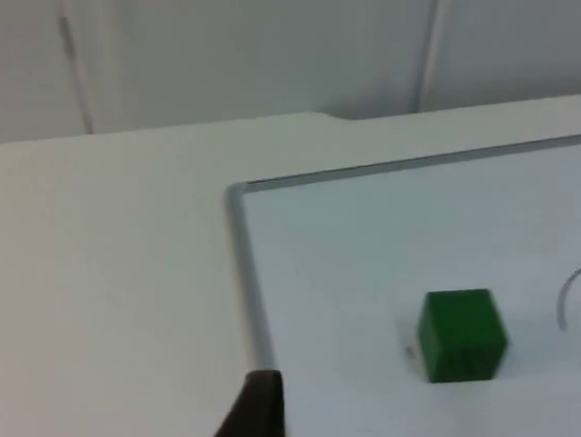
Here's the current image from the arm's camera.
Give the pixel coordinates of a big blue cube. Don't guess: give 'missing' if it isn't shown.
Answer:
missing
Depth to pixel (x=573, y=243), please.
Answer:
Around 597 mm
